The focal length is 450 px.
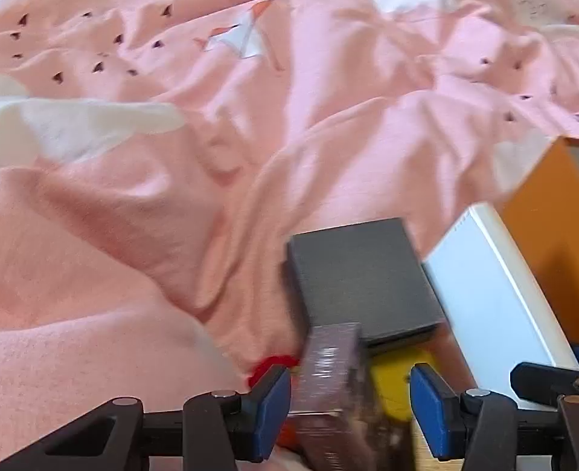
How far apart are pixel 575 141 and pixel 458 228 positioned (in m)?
0.130

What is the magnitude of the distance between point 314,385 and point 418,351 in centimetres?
10.6

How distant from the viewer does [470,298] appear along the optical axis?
0.229m

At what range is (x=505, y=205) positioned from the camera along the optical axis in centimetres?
33.0

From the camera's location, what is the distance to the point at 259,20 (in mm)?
440

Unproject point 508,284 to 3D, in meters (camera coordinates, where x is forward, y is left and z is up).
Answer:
(0.202, -0.107, -0.023)

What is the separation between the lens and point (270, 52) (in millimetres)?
413

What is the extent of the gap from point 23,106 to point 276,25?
0.960ft

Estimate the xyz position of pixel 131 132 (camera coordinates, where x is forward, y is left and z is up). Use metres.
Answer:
(0.259, 0.097, 0.063)

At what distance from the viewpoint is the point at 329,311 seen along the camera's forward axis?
0.781ft

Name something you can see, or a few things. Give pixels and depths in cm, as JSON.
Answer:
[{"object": "rumpled pink duvet", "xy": [240, 118], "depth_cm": 35.1}]

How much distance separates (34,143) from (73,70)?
166 mm

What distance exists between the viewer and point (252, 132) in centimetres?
34.7

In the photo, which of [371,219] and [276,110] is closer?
[371,219]

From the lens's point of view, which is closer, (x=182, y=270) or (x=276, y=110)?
(x=182, y=270)

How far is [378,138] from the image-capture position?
34.8 centimetres

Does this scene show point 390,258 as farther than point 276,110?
No

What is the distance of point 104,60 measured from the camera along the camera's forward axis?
0.374 metres
